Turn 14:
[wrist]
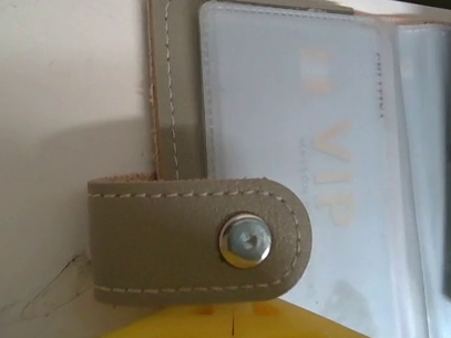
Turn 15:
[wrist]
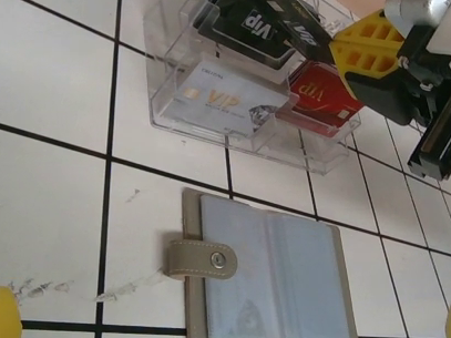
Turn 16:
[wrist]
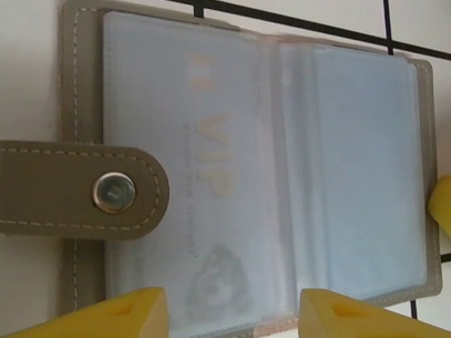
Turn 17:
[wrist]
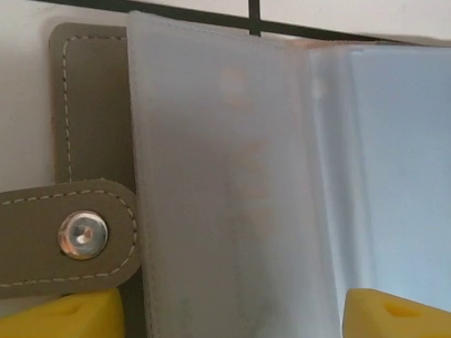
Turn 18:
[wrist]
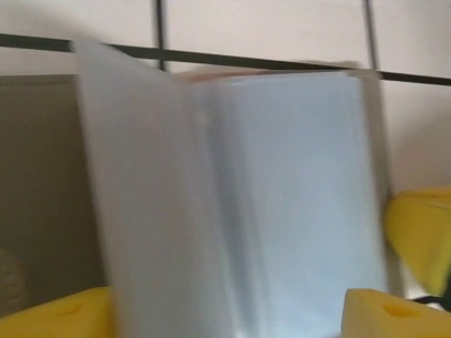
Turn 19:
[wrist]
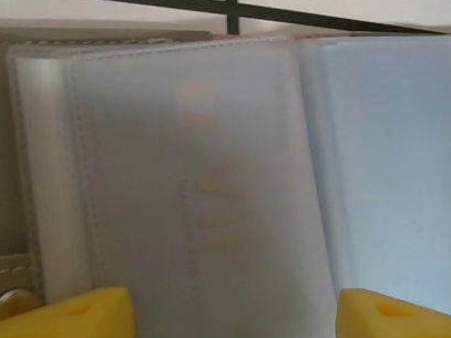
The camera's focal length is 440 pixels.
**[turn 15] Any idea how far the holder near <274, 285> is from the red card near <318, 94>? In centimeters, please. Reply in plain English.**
They're about 15.9 centimetres apart.

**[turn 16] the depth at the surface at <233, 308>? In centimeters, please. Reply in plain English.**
Depth: 13.3 centimetres.

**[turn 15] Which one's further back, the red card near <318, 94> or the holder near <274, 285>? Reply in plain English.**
Farther: the red card

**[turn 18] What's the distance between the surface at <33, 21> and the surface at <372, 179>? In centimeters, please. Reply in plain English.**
roughly 13.7 centimetres

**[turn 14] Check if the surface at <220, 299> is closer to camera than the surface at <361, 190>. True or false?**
true

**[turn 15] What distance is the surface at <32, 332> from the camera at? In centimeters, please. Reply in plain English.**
About 20.4 centimetres from the camera.

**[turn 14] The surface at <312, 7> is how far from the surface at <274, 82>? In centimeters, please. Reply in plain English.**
It comes to 2.8 centimetres.

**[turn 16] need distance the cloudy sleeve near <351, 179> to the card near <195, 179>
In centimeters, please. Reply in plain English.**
Roughly 6.5 centimetres in a straight line.

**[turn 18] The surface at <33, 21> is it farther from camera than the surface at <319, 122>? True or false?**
false

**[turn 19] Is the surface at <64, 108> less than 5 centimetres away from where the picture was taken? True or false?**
false

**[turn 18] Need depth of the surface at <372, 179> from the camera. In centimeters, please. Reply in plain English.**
The camera is 18.0 centimetres from the surface at <372, 179>.

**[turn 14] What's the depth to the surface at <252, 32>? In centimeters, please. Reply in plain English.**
Somewhere near 9.9 centimetres.

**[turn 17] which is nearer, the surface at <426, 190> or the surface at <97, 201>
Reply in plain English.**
I'd say the surface at <97, 201>.

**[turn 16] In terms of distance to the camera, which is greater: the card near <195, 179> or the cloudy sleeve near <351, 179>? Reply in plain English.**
The cloudy sleeve is further away.

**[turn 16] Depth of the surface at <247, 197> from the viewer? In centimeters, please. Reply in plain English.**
13.9 centimetres or so.

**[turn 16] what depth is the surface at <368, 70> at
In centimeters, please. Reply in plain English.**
That's 17.1 centimetres.

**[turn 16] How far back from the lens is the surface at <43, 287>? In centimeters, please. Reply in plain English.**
I'd say 11.4 centimetres.

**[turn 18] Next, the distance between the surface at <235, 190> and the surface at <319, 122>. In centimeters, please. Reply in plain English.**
roughly 4.8 centimetres

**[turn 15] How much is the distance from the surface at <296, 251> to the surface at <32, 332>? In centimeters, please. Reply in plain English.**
I get 19.4 centimetres.

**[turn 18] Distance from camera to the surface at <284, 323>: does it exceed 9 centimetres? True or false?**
true

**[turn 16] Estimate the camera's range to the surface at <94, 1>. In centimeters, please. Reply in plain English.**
Estimated at 12.6 centimetres.

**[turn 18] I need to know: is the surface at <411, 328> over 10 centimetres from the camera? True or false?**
false

